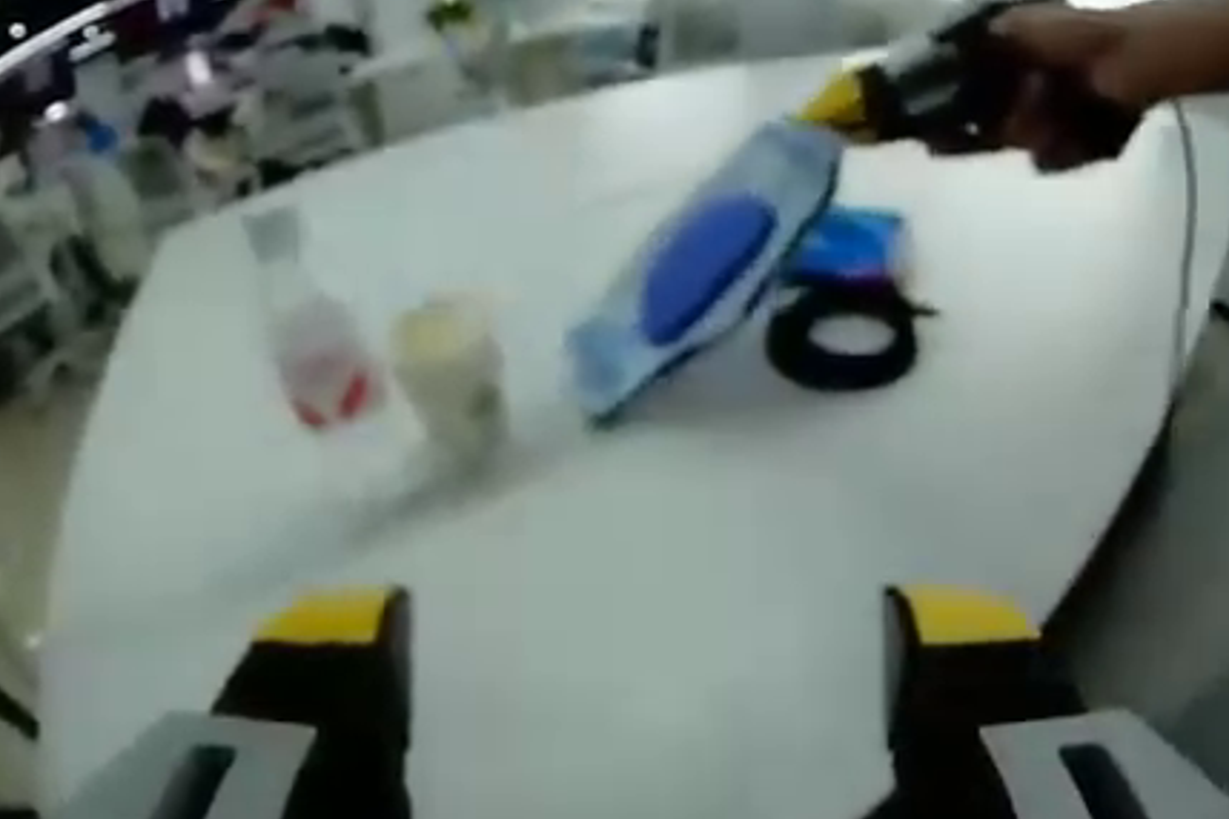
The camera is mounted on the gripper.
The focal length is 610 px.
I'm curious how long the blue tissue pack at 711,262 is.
In the real world, the longest dimension of the blue tissue pack at 711,262 is about 22.0cm.

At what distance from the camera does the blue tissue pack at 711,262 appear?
The depth of the blue tissue pack at 711,262 is 34.3cm.

